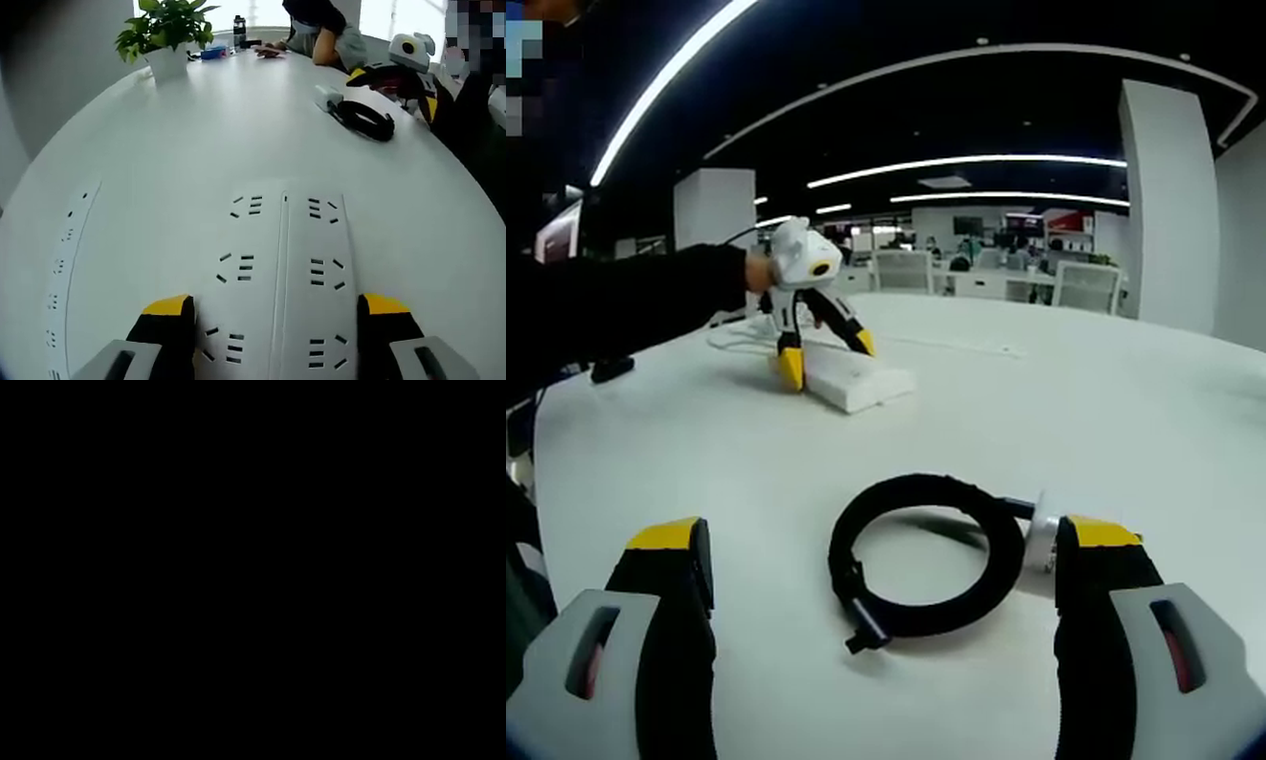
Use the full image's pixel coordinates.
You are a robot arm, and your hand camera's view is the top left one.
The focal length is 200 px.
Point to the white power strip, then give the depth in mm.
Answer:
(281, 280), 95 mm

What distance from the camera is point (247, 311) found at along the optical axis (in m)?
0.084

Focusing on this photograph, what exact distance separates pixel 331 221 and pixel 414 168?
18.6 centimetres

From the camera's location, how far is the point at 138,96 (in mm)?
511

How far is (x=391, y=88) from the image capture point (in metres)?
0.299

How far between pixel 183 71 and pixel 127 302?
0.770 m

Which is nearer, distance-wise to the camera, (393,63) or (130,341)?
(130,341)

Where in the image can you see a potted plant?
(166, 33)

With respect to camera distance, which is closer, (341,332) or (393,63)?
(341,332)

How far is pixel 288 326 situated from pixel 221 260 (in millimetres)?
51

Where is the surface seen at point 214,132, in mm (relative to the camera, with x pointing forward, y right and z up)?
(275, -55, 81)

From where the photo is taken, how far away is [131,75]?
961 millimetres

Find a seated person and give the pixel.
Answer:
(319,25)

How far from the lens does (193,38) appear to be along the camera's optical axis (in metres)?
0.571

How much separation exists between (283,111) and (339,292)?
0.938ft

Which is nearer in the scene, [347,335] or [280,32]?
[347,335]

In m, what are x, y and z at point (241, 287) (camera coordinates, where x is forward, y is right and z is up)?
(0.093, -0.007, -0.049)

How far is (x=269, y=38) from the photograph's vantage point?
1653 millimetres

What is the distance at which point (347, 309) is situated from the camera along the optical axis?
0.266ft

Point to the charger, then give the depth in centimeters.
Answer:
[327, 97], 27.7 centimeters

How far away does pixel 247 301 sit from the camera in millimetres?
88
